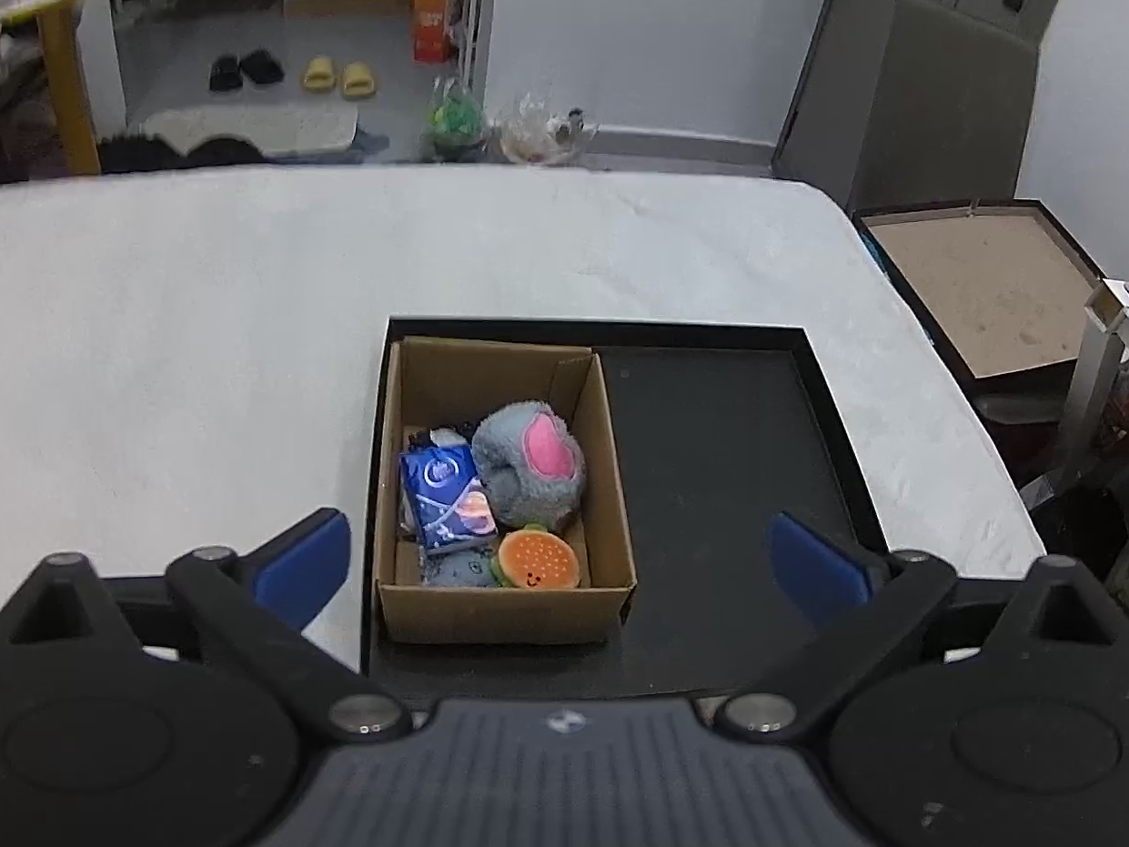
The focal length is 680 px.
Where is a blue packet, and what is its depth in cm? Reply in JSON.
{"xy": [448, 503], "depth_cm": 40.8}
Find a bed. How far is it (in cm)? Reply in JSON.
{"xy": [116, 330], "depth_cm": 53.7}
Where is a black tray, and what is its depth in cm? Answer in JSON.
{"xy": [717, 458], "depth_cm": 52.6}
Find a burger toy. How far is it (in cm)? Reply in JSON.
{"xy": [539, 559], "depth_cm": 39.8}
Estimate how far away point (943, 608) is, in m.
0.077
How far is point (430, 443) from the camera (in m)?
0.465
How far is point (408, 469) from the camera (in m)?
0.415
